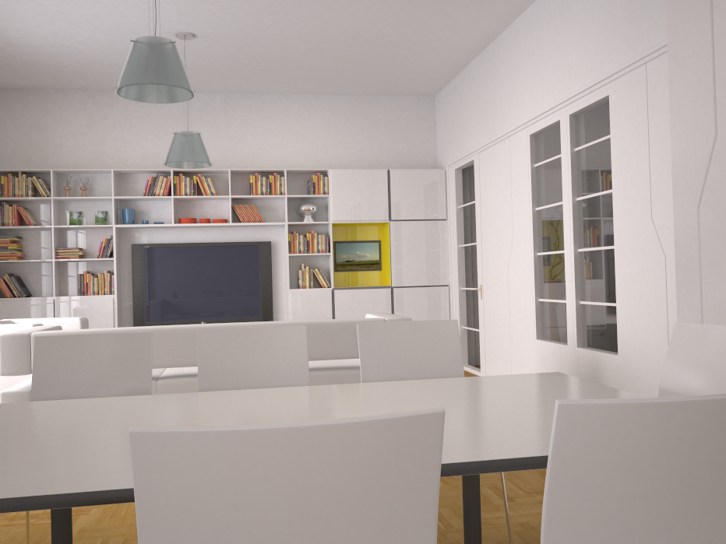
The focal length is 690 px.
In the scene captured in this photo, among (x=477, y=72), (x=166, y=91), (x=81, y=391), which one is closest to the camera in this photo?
(x=81, y=391)

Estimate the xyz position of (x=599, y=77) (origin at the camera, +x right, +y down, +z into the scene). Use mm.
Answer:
(1698, -1399, 4951)

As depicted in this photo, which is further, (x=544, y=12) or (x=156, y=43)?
(x=544, y=12)

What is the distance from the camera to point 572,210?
17.9ft

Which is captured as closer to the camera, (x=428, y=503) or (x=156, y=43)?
(x=428, y=503)

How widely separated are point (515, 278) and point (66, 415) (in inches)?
199

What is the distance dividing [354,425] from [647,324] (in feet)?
12.9

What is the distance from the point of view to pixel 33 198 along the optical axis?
788cm

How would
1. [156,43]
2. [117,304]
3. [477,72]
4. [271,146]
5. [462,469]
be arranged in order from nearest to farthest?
[462,469], [156,43], [477,72], [117,304], [271,146]

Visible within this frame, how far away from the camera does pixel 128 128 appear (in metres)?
8.42

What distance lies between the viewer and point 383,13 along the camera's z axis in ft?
20.3

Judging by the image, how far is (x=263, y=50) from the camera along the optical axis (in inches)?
279

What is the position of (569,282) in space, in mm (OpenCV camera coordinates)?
(1655, 81, 5527)

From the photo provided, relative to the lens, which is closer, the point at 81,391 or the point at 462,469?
the point at 462,469

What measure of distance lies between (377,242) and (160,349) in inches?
188

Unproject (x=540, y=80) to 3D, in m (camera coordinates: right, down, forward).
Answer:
(1.53, -1.66, 5.95)

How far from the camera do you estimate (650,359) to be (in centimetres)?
447

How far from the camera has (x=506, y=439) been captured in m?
1.71

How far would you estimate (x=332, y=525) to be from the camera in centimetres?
107

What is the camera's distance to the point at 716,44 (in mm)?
3525

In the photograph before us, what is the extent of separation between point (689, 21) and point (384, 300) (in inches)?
210

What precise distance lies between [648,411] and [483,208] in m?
6.44

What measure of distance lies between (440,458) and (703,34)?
340cm
